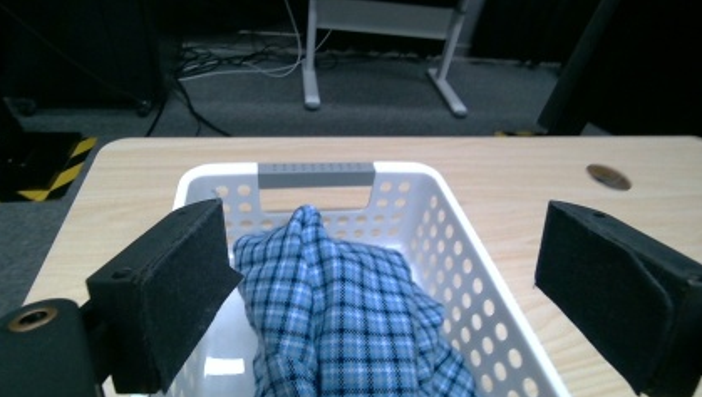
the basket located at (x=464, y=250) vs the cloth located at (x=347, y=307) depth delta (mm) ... 69
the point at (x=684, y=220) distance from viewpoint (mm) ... 388
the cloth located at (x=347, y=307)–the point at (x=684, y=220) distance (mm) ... 430
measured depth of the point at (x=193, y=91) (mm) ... 1734
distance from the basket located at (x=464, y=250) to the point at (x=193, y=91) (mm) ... 1807
